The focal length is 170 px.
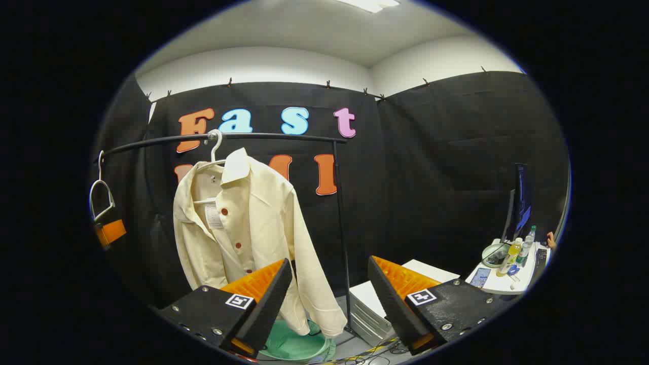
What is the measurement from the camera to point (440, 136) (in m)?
0.91

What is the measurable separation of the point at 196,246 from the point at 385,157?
142.2cm

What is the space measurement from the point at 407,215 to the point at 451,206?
0.41 meters

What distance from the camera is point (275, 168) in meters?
0.98

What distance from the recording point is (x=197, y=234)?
0.30 m

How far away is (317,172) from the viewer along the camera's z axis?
1.10 metres

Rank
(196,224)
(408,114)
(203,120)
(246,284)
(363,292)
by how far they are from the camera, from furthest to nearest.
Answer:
(408,114) > (203,120) > (363,292) > (196,224) > (246,284)

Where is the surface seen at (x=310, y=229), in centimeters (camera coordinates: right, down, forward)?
(-10.1, 34.1, 107.9)

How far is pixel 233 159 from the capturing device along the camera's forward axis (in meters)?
0.29

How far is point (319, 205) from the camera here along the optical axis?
1.10 m

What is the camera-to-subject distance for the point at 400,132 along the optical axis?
4.082 feet

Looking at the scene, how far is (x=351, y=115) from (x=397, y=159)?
1.921 feet

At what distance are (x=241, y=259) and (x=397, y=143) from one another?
4.684 feet

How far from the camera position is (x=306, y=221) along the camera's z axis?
107.0cm

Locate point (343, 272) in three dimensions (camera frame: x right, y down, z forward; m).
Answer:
(0.154, 0.821, 1.178)

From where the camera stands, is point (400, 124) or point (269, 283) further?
point (400, 124)

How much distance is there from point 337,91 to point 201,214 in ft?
4.54

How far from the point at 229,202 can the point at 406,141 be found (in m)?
1.35

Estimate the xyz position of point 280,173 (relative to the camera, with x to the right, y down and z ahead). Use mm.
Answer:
(-281, -95, 992)

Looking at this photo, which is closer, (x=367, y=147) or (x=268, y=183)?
(x=268, y=183)

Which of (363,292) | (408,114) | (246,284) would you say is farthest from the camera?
(408,114)

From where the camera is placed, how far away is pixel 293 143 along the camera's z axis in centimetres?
102.8

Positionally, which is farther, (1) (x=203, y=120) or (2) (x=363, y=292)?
(1) (x=203, y=120)
